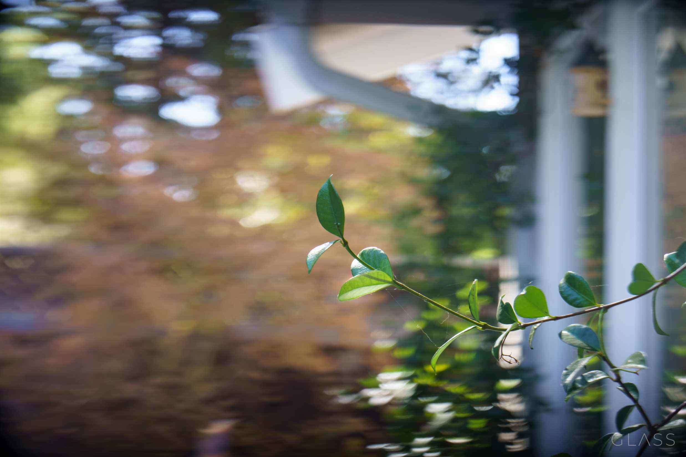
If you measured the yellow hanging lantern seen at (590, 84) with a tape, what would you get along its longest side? 0.24 m
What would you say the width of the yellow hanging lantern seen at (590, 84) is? 0.11 m
